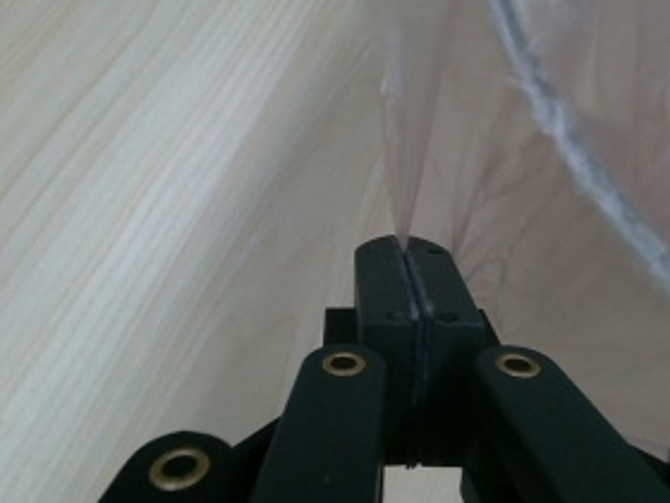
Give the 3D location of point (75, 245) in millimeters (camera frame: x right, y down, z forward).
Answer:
(-108, -3, 219)

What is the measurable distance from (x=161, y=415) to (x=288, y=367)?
0.050 m

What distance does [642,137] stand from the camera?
258 mm

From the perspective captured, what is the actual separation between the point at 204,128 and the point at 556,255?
0.171m

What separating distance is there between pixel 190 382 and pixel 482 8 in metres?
0.233

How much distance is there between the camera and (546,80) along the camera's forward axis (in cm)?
26.0

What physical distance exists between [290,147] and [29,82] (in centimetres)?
12.8

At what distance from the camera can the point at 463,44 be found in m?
0.263

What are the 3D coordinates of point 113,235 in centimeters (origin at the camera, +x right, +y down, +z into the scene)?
(-9.3, -0.7, 22.2)

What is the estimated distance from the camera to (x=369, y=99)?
9.93 inches

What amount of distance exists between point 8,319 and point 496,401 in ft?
0.671

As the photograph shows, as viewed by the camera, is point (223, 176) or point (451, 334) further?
point (223, 176)

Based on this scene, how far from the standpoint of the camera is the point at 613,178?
0.247 m

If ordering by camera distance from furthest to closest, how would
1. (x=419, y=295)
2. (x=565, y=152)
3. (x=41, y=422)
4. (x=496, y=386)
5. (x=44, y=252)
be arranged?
(x=565, y=152) > (x=44, y=252) > (x=41, y=422) > (x=419, y=295) > (x=496, y=386)

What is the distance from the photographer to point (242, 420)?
0.646ft

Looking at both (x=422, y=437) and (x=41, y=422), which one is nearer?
(x=422, y=437)

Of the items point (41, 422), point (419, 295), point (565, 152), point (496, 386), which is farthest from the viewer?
point (565, 152)

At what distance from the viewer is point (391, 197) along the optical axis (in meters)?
0.233

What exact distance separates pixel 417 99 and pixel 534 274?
10.0 centimetres

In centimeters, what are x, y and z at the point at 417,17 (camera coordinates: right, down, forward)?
(4.3, -12.2, 26.9)

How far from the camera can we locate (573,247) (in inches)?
9.11

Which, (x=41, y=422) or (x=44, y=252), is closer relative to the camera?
(x=41, y=422)

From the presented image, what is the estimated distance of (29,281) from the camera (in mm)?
213
